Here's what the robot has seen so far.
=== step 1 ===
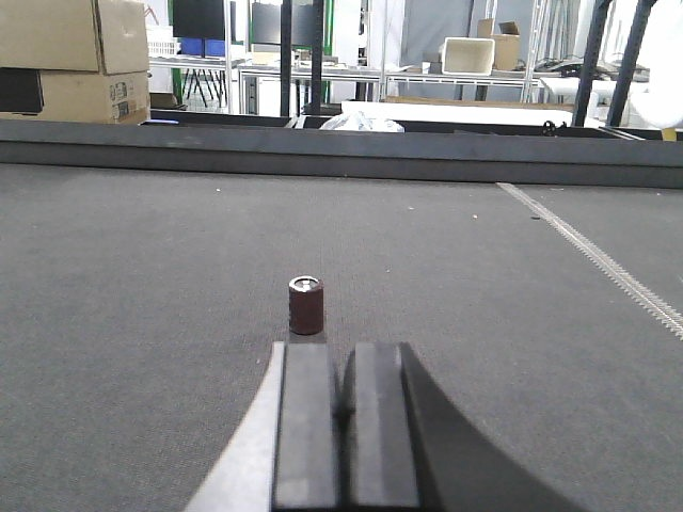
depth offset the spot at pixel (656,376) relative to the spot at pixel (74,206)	-31.8 cm
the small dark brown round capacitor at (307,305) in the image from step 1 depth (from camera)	42.5 cm
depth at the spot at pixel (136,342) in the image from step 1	41.9 cm
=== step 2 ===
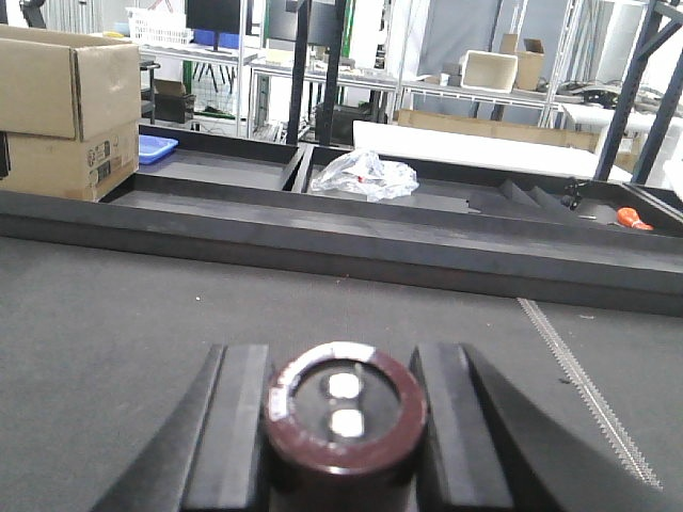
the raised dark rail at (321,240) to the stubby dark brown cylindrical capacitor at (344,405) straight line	70.8 cm
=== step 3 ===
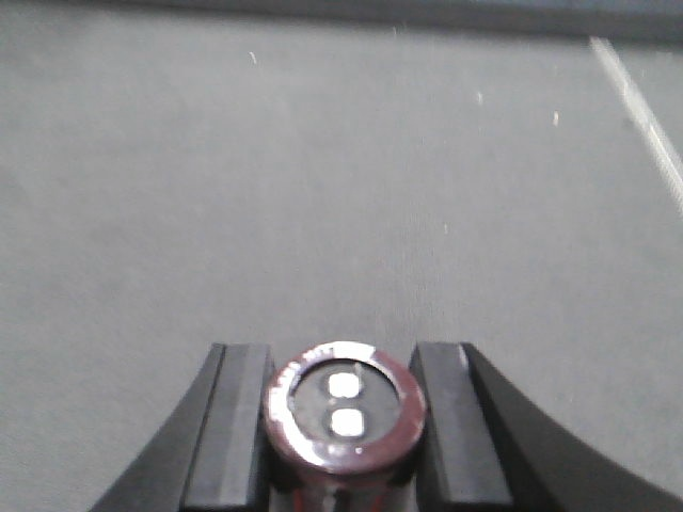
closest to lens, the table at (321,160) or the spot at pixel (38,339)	The spot at pixel (38,339)
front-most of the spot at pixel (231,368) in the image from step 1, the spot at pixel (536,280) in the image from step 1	The spot at pixel (231,368) in the image from step 1
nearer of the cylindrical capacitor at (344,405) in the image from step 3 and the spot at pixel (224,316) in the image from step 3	The cylindrical capacitor at (344,405) in the image from step 3
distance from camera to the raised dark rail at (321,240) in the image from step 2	79.4 cm
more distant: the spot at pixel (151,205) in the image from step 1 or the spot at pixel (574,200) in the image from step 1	The spot at pixel (574,200) in the image from step 1
